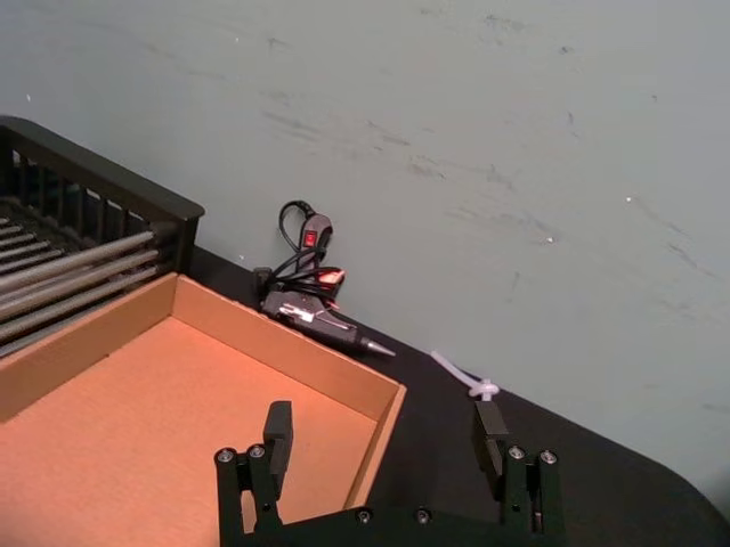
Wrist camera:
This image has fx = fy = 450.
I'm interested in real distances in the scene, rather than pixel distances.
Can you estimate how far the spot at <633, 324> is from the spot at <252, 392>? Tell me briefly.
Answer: 31.0 centimeters
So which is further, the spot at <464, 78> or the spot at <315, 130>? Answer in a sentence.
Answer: The spot at <315, 130> is the farther one.
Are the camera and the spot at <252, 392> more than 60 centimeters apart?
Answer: No
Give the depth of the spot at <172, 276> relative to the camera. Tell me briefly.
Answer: Around 34.8 centimeters.
